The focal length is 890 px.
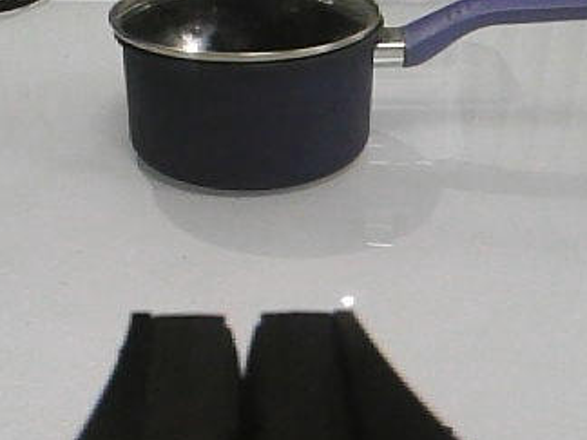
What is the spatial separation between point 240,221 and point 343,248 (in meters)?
0.064

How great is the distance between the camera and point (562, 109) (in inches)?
25.92

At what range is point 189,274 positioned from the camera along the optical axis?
466 mm

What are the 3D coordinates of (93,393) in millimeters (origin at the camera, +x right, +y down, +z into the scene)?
(-86, 74, 384)

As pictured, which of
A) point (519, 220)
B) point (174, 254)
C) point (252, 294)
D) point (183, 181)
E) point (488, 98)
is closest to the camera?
point (252, 294)

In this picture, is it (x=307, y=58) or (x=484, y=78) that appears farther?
(x=484, y=78)

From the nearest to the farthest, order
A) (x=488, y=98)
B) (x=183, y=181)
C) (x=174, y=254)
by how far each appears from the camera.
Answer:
(x=174, y=254), (x=183, y=181), (x=488, y=98)

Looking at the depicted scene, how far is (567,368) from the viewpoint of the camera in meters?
0.409

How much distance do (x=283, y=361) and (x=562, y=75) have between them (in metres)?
0.662

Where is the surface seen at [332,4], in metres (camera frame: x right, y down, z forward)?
(0.025, -0.136, 0.558)

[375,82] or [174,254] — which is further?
[375,82]

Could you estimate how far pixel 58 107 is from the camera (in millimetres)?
657

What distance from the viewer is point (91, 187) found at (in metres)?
0.548

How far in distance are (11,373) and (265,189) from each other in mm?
202

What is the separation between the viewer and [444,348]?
0.418 meters

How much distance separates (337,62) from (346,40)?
0.014m

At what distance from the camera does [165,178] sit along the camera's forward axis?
55.8 cm

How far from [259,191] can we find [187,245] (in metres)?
0.073

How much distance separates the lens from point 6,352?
408 millimetres

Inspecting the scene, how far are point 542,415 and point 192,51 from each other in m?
0.266

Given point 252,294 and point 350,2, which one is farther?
point 350,2

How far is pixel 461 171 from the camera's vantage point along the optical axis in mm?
573

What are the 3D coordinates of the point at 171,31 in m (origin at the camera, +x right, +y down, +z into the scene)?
(-0.074, -0.114, 0.531)
